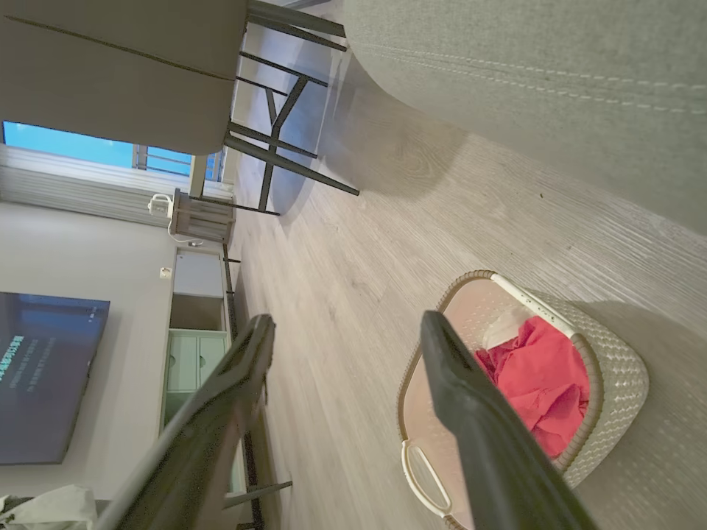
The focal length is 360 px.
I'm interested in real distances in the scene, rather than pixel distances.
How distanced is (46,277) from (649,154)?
3.473 meters

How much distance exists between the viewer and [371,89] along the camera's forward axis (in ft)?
3.676

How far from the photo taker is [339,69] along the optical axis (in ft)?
4.540

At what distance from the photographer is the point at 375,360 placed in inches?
36.19

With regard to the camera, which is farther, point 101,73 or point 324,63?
point 324,63

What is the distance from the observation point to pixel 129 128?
2.738 feet

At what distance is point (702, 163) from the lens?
0.499ft

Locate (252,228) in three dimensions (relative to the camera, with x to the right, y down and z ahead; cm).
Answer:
(-75.4, -27.4, 266.8)

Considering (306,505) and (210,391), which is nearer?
(210,391)

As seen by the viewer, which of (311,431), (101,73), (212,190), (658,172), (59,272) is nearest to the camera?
(658,172)

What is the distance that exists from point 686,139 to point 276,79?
224.5 cm

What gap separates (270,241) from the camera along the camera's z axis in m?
2.109

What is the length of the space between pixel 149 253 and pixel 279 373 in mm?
2286

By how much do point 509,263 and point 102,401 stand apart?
230.5cm

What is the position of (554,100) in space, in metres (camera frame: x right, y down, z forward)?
(0.109, -0.089, 0.195)

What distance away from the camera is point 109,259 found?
300.7cm

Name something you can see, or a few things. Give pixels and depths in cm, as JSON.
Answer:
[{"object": "basket", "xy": [618, 376], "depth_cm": 33.6}]

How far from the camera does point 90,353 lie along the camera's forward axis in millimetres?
2132
